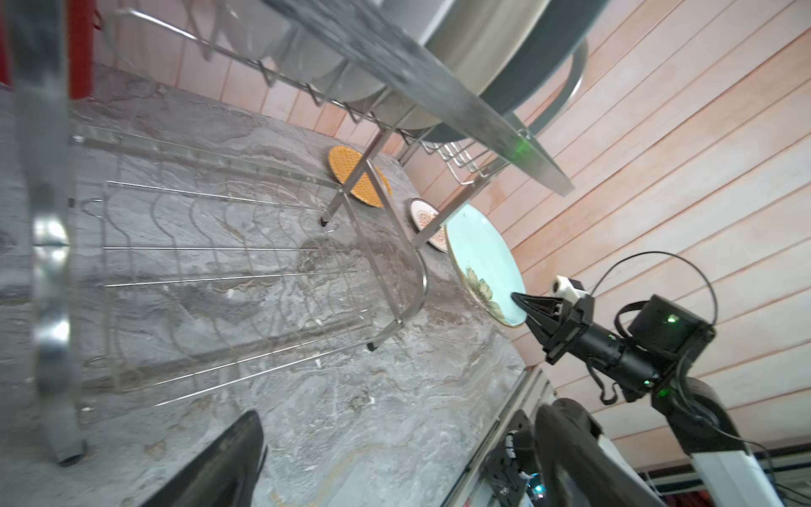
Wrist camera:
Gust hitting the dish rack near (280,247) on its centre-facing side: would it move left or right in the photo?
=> left
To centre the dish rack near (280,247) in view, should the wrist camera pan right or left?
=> left
